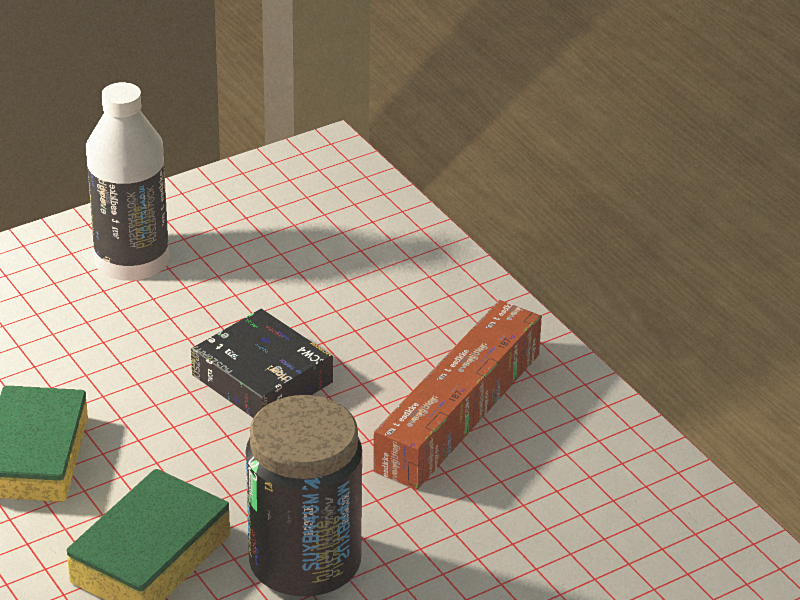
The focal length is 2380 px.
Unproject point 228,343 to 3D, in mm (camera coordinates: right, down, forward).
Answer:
(-131, 33, 1824)

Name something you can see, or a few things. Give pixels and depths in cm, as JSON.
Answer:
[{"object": "bottle", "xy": [127, 189], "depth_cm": 187.5}]

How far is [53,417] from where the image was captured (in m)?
1.75

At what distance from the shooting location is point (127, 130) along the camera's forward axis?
73.12 inches

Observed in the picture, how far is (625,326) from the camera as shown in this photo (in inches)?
133.97

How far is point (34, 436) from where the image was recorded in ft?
5.69

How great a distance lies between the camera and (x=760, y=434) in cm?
322.2

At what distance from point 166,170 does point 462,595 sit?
2.823 ft

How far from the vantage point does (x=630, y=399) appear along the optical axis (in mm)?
1823

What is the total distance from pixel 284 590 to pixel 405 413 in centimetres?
17.6

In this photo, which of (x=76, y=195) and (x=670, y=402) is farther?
(x=670, y=402)

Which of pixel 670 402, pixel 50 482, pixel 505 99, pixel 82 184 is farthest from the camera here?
pixel 505 99

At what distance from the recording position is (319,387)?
182.2 cm

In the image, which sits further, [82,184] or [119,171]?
[82,184]

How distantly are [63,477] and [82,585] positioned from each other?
0.09 metres

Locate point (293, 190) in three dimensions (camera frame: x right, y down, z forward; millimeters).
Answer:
(-91, -94, 2034)

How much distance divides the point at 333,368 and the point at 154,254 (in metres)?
0.19

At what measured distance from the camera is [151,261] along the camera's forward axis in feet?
6.32
